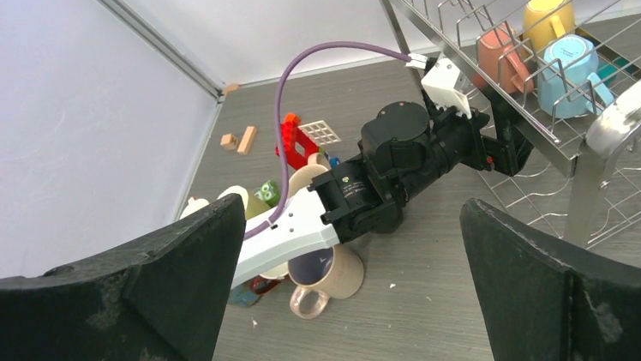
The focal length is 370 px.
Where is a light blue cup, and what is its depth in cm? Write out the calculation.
Pixel: (571, 47)
Opposite edges: (553, 42), (582, 115)
Size in pixels = √((582 - 553)² + (115 - 42)²) = 79 px
Physical size ≈ 12.0 cm
Depth = focal length × physical size / size in pixels = 370 × 12.0 / 79 = 56.2 cm
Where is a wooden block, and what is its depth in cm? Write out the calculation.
Pixel: (250, 131)
Opposite edges: (241, 154), (253, 126)
Size in pixels = √((253 - 241)² + (154 - 126)²) = 30 px
Physical size ≈ 7.7 cm
Depth = focal length × physical size / size in pixels = 370 × 7.7 / 30 = 95.0 cm
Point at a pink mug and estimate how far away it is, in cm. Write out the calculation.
Pixel: (508, 73)
Opposite edges: (485, 32), (515, 91)
Size in pixels = √((515 - 485)² + (91 - 32)²) = 66 px
Physical size ≈ 10.5 cm
Depth = focal length × physical size / size in pixels = 370 × 10.5 / 66 = 58.9 cm
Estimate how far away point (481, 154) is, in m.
0.452
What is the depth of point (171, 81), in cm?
102.8
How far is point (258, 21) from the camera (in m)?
0.882
